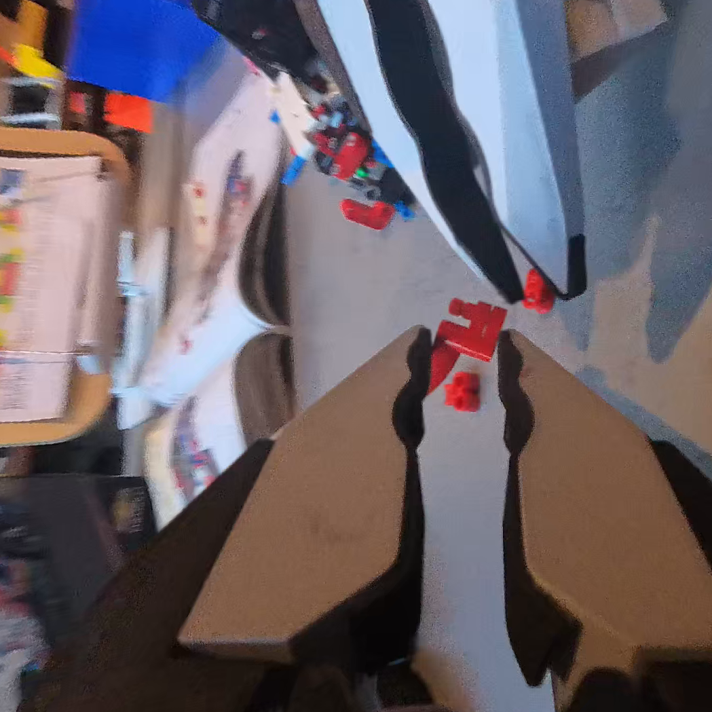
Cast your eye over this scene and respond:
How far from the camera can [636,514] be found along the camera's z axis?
0.07 metres

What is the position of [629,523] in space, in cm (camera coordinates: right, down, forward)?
(4.0, 2.4, 7.1)

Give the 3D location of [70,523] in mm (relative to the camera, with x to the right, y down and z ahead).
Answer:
(-263, 165, 587)

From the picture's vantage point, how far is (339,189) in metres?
0.34

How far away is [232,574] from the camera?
7.5 cm

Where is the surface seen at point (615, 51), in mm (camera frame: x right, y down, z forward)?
(62, -71, 122)

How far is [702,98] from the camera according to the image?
144 mm

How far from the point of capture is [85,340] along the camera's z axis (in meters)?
0.56

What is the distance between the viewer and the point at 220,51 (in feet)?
1.97

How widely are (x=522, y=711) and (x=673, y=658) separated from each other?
142 millimetres

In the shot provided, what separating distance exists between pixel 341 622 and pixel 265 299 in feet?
1.04

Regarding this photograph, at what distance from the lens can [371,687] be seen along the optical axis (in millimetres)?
201

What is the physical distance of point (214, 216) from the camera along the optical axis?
1.773ft

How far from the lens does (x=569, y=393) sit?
10.0 cm
